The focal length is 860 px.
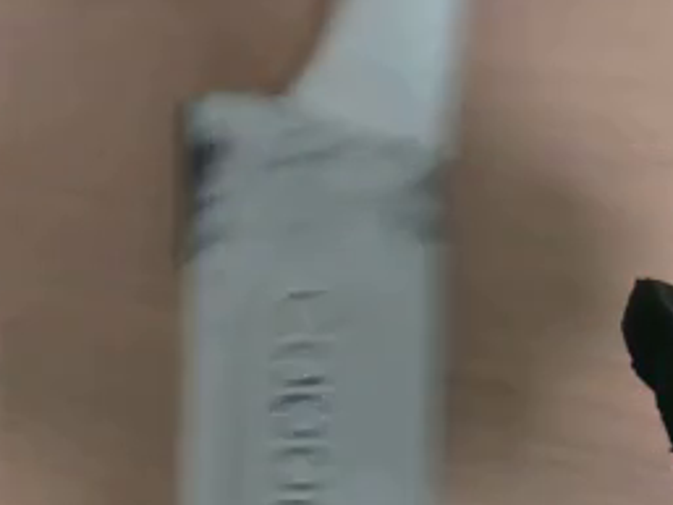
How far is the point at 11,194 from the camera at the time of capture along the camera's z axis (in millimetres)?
171

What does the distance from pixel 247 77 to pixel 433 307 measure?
0.203 ft

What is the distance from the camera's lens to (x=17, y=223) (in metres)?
0.170

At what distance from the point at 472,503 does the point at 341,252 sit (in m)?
0.057

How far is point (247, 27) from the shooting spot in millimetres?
184

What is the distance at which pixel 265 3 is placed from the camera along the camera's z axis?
0.186m

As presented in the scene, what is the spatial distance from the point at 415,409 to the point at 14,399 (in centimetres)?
7.9

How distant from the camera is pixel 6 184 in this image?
172mm

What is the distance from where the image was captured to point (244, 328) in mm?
157

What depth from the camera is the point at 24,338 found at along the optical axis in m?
0.165

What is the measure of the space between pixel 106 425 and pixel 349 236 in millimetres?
61

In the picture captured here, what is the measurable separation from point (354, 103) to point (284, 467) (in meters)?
0.070

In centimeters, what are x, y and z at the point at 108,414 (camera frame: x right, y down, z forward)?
(-4.6, 3.2, 16.4)

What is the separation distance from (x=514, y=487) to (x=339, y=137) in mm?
77

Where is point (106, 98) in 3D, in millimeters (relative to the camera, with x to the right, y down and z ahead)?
(-49, -32, 178)

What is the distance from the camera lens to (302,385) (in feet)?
0.511

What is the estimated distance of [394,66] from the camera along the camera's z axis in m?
0.170

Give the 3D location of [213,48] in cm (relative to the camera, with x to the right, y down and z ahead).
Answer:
(-2.7, -4.3, 18.3)
